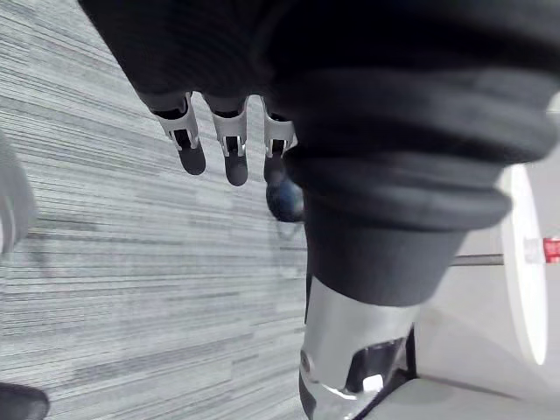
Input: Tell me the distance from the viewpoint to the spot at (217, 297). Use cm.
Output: 68.0 centimetres
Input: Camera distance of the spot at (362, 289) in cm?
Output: 7.1 centimetres
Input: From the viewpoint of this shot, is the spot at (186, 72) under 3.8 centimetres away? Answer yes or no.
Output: no
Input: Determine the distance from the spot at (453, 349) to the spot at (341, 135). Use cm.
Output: 158.2 centimetres
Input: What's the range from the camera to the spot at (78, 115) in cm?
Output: 50.8 centimetres
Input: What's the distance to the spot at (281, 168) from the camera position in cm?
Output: 14.2 centimetres
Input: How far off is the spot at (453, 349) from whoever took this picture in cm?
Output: 125.8 centimetres
